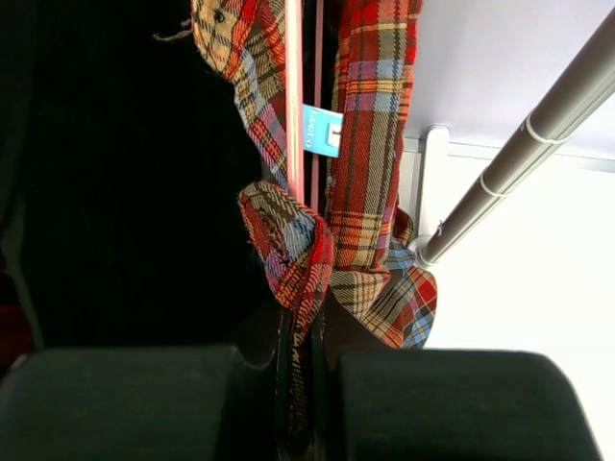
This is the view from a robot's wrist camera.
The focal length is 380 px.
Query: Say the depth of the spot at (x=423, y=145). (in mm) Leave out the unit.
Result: 525
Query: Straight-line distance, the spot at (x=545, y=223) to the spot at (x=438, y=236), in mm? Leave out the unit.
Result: 220
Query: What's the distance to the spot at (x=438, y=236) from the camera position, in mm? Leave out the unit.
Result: 359
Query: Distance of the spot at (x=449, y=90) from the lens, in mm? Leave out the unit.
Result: 440
